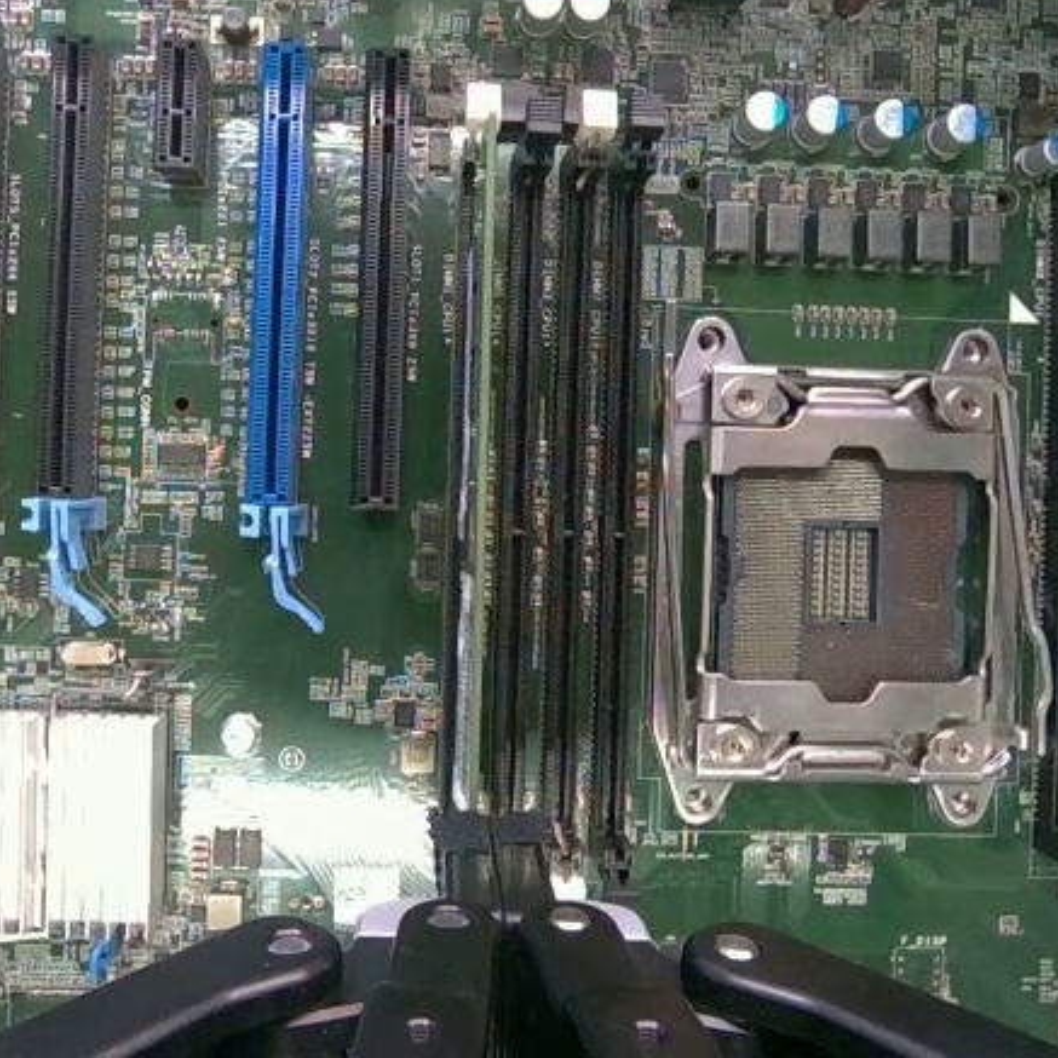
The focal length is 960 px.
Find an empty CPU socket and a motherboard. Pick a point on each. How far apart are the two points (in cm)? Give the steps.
Empty CPU socket: pixel (846, 575), depth ≈ 19.5 cm
Motherboard: pixel (274, 746), depth ≈ 19.2 cm
Offset in the image plane ≈ 12.1 cm
Depth offset = 19.5 − 19.2 = 0.3 cm
Total distance = √(offset in the image plane² + depth offset²) = √(12.1² + 0.3²) = 12.1 cm
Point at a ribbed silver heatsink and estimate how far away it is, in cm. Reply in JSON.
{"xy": [44, 814], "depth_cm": 18.1}
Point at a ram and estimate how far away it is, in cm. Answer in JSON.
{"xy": [487, 478], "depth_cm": 19.3}
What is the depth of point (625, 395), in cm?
19.3
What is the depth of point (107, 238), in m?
0.193
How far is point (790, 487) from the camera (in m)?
0.193
